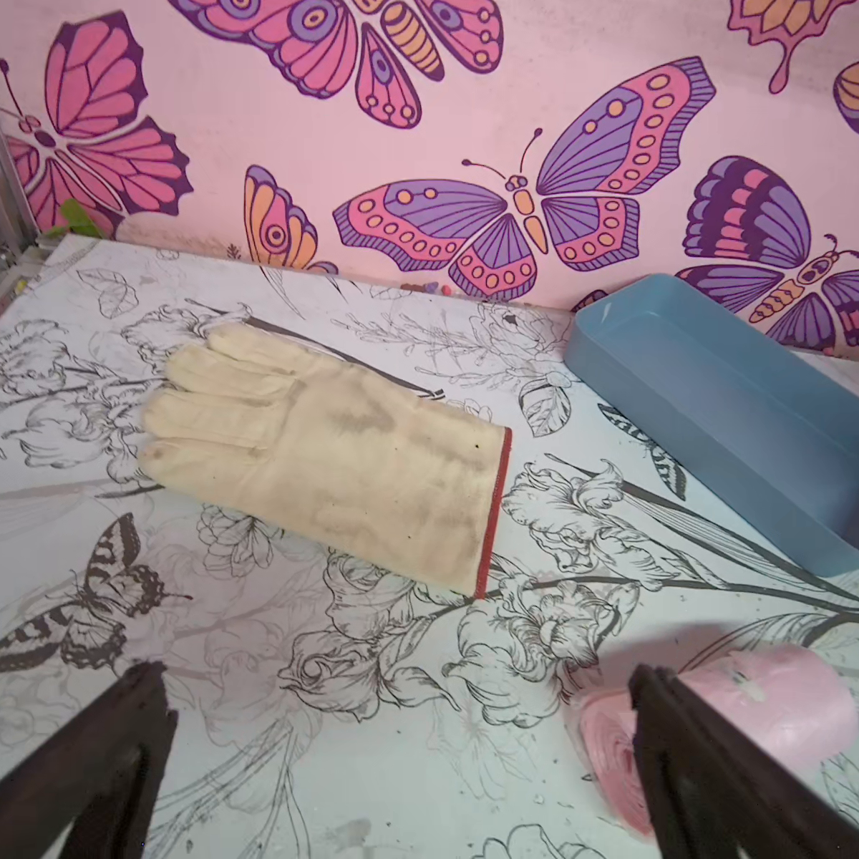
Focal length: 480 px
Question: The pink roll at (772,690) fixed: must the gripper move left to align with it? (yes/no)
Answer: no

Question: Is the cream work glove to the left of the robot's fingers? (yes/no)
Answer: yes

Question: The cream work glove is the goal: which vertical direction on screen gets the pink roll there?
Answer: up

